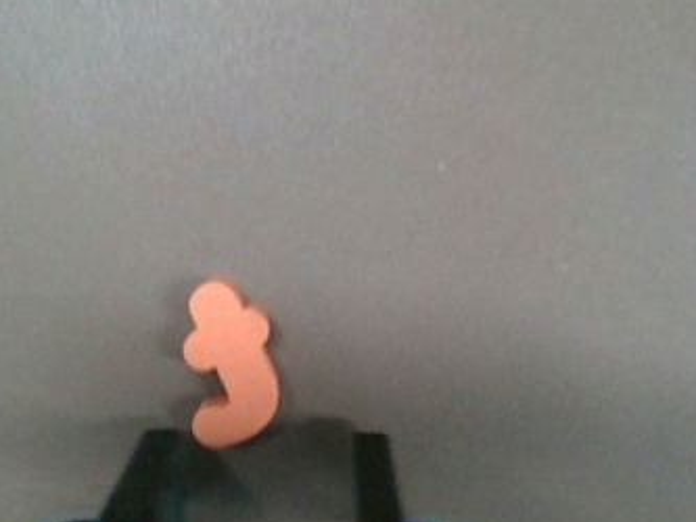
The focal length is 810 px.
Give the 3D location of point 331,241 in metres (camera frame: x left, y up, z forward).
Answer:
(0.003, 0.004, 0.163)

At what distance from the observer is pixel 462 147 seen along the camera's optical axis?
0.535 ft

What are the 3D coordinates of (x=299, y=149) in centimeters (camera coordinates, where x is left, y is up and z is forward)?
(1.0, 2.3, 16.1)

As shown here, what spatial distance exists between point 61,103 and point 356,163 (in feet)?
0.197

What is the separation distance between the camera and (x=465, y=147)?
0.163m

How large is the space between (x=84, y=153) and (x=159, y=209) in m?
0.019

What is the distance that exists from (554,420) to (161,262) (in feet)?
0.282

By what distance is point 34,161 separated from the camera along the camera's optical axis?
158 mm

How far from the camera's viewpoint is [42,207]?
0.520 feet

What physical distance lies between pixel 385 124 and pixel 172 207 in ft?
0.150

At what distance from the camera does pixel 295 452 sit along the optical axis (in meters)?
0.166

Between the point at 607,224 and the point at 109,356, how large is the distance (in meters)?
0.104

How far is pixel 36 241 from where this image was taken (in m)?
0.159

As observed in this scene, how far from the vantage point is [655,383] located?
0.170 m

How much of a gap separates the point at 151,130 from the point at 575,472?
111 mm

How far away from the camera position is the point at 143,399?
16.3cm

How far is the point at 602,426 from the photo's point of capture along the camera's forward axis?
17.0 centimetres

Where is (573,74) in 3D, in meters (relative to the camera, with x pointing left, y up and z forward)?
(-0.046, 0.038, 0.163)
